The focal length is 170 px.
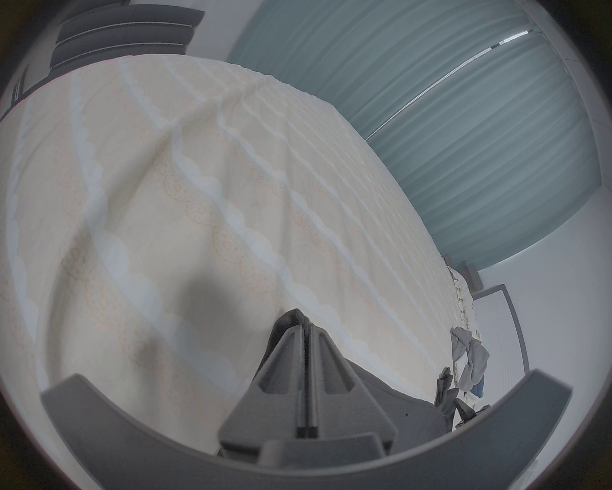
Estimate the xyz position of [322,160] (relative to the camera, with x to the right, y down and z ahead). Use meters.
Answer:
(0.032, -0.147, 0.268)

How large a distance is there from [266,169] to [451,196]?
1533 millimetres

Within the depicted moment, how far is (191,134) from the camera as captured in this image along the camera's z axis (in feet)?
0.385

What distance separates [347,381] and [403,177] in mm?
1455

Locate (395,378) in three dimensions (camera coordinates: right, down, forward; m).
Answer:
(0.112, 0.164, 0.152)

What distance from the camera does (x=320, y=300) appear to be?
13.4 centimetres

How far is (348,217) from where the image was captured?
0.232 metres

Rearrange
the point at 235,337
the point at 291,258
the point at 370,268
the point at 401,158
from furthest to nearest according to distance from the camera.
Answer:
the point at 401,158
the point at 370,268
the point at 291,258
the point at 235,337

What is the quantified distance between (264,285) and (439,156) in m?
1.474

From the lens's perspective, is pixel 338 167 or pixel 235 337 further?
pixel 338 167

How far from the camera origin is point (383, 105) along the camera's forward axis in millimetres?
899

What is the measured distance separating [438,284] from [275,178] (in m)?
0.704

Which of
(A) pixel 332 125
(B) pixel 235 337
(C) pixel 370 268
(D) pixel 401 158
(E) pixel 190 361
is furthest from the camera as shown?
(D) pixel 401 158

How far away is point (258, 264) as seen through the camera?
11.2 centimetres

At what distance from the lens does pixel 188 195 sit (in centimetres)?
9.9

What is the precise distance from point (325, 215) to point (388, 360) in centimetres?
19.0

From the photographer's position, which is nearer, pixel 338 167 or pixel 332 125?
pixel 338 167

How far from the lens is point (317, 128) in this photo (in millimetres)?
359

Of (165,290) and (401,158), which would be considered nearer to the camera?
(165,290)

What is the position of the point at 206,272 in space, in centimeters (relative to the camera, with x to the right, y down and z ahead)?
(-5.8, 1.6, 8.8)

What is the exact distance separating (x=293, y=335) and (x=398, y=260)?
29.0cm

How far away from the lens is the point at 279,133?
21.9 cm

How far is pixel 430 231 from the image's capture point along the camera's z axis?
1281mm
